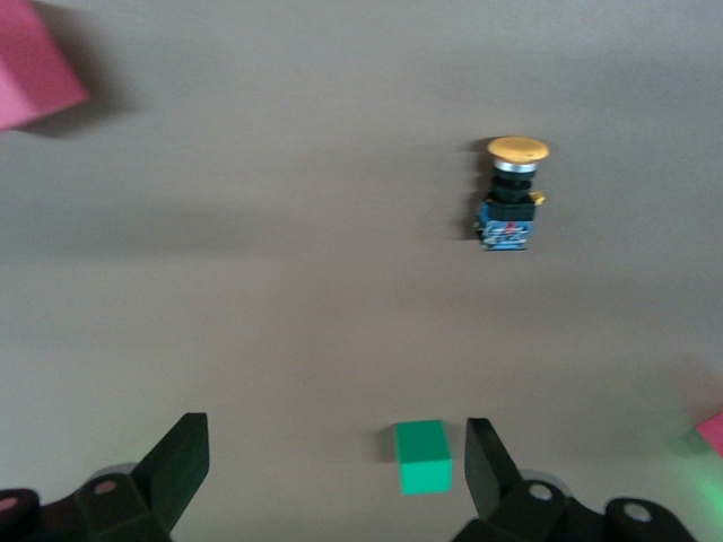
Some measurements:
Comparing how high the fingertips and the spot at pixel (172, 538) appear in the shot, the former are higher.
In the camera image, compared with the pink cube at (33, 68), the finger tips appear lower.
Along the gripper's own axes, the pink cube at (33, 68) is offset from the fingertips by 17.6 centimeters left, 17.1 centimeters up and 9.5 centimeters forward.
